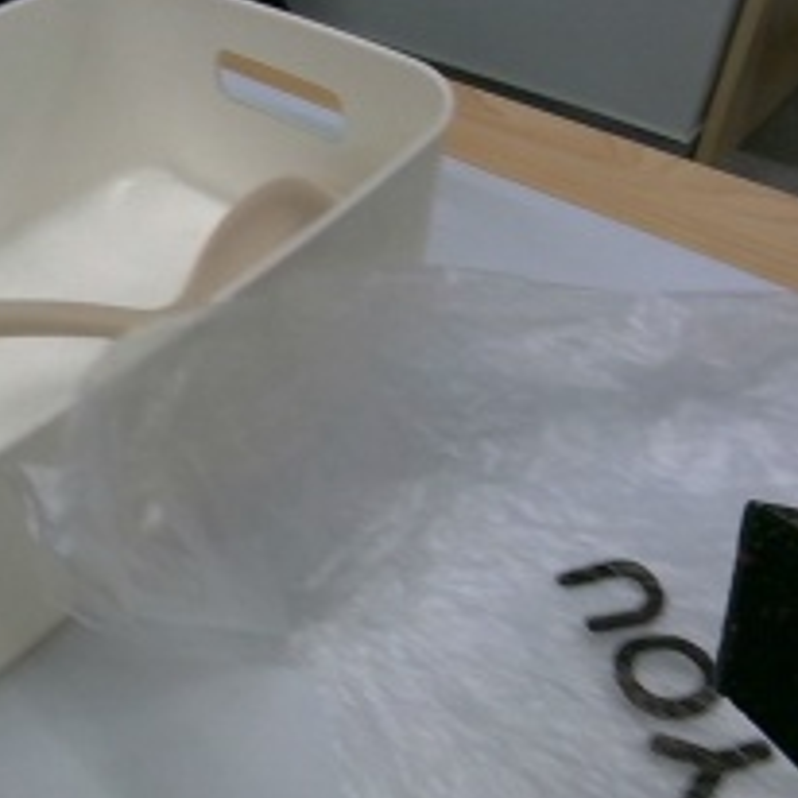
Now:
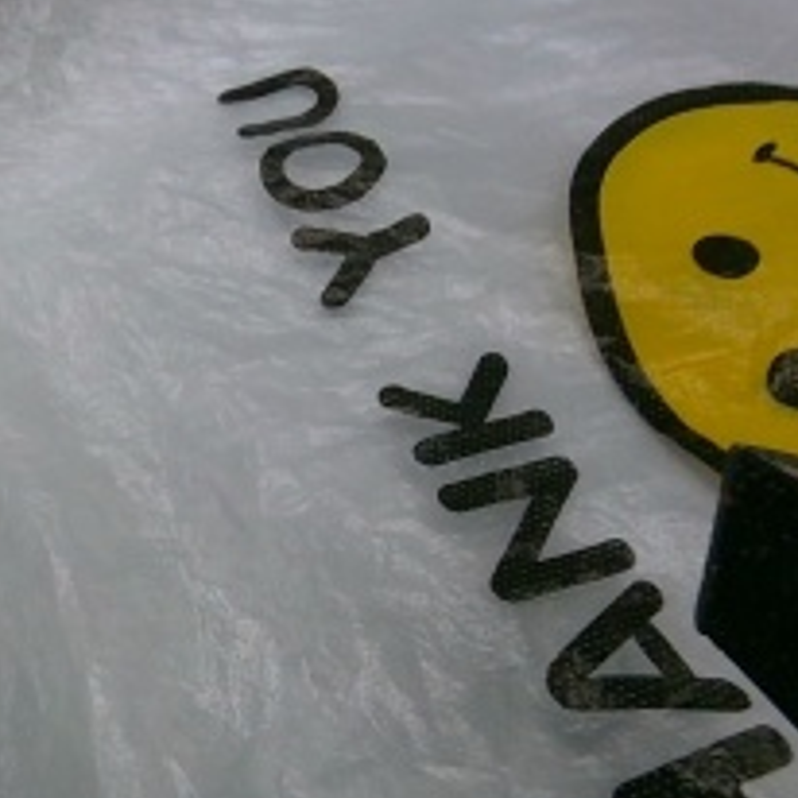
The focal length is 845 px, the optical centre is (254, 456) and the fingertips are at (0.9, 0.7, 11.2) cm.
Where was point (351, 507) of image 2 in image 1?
out of view
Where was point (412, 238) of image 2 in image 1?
[754, 758]
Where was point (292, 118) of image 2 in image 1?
[629, 613]
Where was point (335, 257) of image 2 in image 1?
[689, 767]
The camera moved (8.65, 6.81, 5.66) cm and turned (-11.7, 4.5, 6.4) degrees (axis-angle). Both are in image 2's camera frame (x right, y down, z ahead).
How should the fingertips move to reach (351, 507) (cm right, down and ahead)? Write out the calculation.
In image 1: out of view, so can't triangulate
Depth by eye ≈ 15.8 cm
Right of the camera = (x − centre x) × depth ÷ focal length = (351 − 254) × 15.8 ÷ 845 = 1.8 cm
Down from the camera = (y − centre y) × depth ÷ focal length = (507 − 456) × 15.8 ÷ 845 = 1.0 cm
Offset = (right, down, depth) − fingertips = (1.8, 1.0, 15.8) − (0.9, 0.7, 11.2) = (0.9, 0.3, 4.6) cm
Is that point where the fingertips would close? no
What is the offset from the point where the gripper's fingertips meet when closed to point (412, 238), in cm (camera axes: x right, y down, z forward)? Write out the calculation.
In image 1: (754, 758)
Lens distortion: small
With the camera's turn undone = (754, 758) rotated by (11.7, -4.5, -6.4) degrees = (668, 518)
Parallax in y = 518 − 238 = 280 px
Pixels from centre = 518 − 456 = 62 px
Depth = (focal length × move down − pixels from centre × move ahead) ÷ parallax = (845 × 6.81 − 62 × 5.66) ÷ 280 = (5754.45 − 350.92) ÷ 280 = 5403.53 ÷ 280 = 19.3 cm
Right of the camera = (x − centre x) × depth ÷ focal length = (412 − 254) × 19.3 ÷ 845 = 3.6 cm
Down from the camera = (y − centre y) × depth ÷ focal length = (238 − 456) × 19.3 ÷ 845 = -5.0 cm
Offset = (right, down, depth) − fingertips = (3.6, -5.0, 19.3) − (0.9, 0.7, 11.2) = (2.7, -5.7, 8.1) cm
Is that point where the fingertips would close? no
